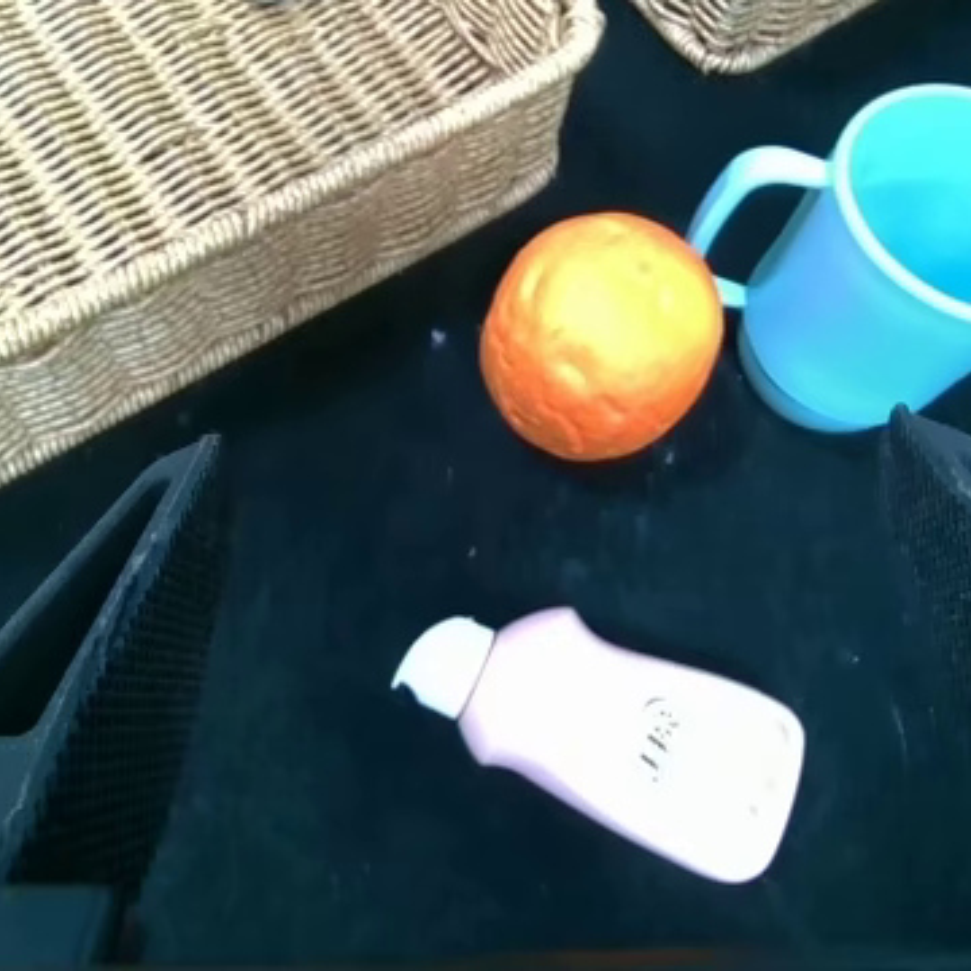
Query: Suppose a fan blew on the blue cup at (942, 252) from the side that faces the centre of the picture. Which way would it get pushed, left or right?
(A) right
(B) left
Result: A
Query: In standard pixel coordinates, does the bottle at (659, 745) have a larger x-coordinate than the blue cup at (942, 252)?
(A) yes
(B) no
Result: B
Query: If the image were displayed upside down on a monitor, which of the blue cup at (942, 252) or the bottle at (659, 745) would a viewer see further up the screen?
(A) the blue cup
(B) the bottle
Result: B
Query: Hit the bottle at (659, 745) from its left side, as seen in the image: would it move toward the picture's middle?
(A) yes
(B) no
Result: B
